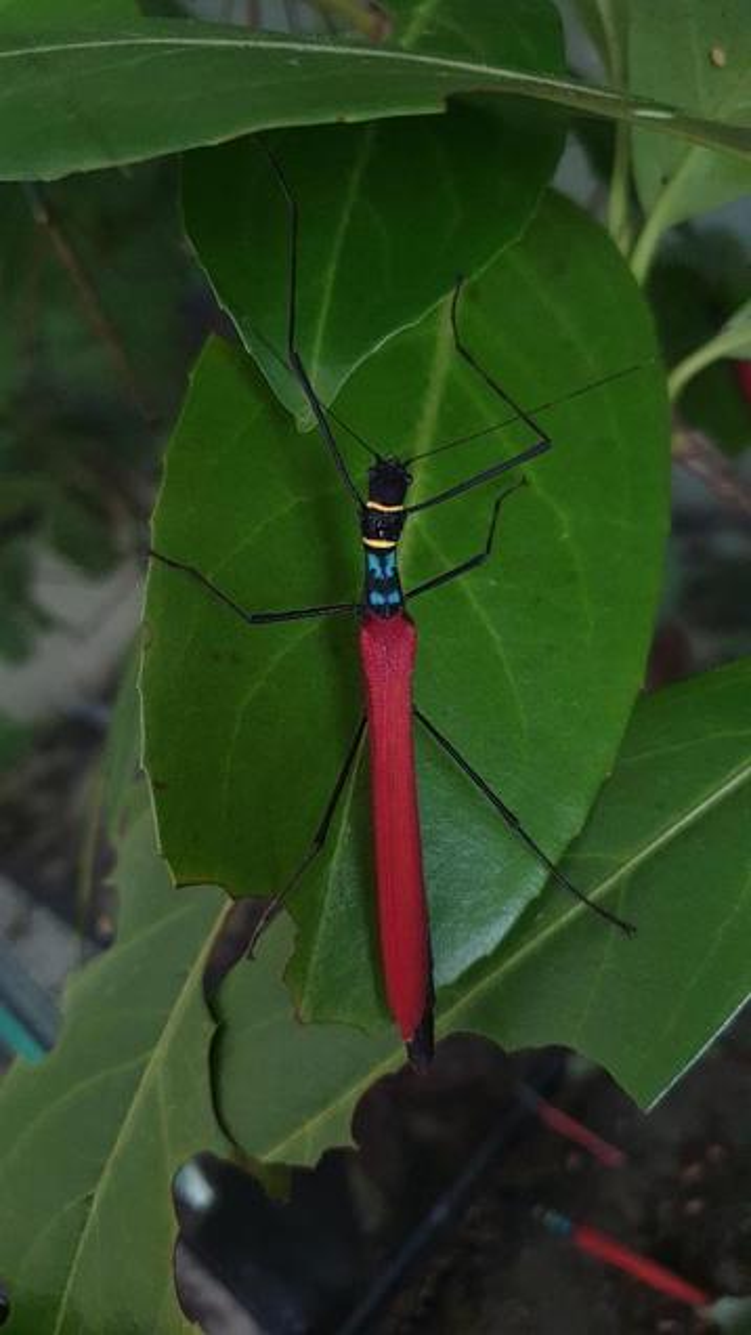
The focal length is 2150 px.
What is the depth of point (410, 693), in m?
0.247
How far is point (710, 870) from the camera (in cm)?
27.6
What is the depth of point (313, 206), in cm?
22.9
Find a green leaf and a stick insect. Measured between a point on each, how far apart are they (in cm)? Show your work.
Green leaf: at (477, 632), depth ≈ 25.2 cm
Stick insect: at (393, 685), depth ≈ 24.6 cm
Offset across the image ≈ 1.2 cm
Depth offset = 25.2 - 24.6 = 0.6 cm
Distance = √(offset across the image² + depth offset²) = √(1.2² + 0.6²) = 1.3 cm
